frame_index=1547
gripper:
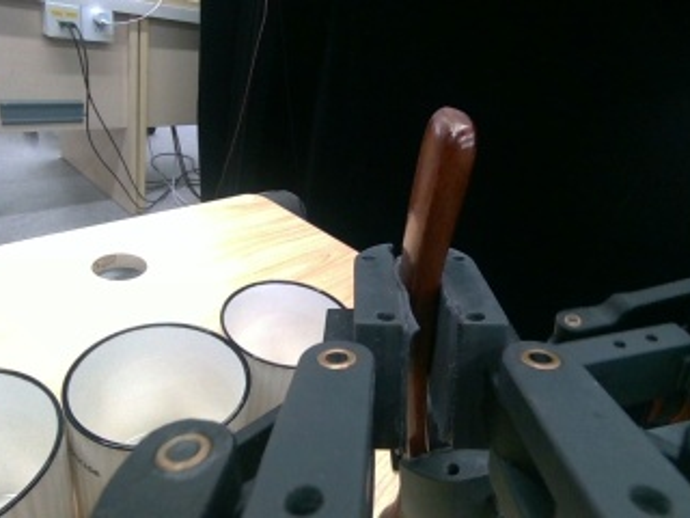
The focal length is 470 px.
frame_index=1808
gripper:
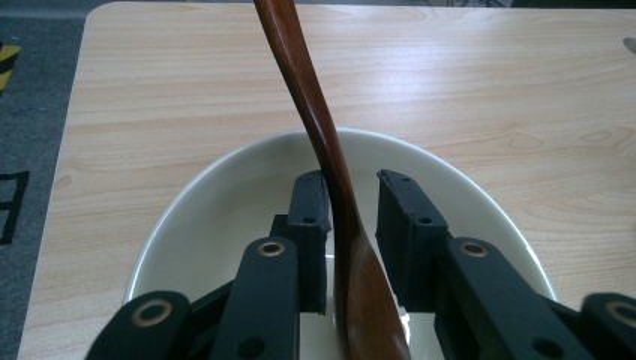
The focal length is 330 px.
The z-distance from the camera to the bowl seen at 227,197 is 0.11 metres.
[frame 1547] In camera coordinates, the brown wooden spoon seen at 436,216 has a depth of 0.08 metres.
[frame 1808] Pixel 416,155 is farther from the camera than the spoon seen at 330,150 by 0.03 metres.
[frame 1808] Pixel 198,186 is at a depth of 0.10 metres.
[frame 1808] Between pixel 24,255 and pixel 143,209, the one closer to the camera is pixel 143,209.
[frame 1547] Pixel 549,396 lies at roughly 0.06 metres from the camera.
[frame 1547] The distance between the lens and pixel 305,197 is 1.74 metres.
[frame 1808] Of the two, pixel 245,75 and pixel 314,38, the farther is pixel 314,38.
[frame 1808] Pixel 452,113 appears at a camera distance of 0.25 metres.
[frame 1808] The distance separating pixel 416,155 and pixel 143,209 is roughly 0.14 metres.
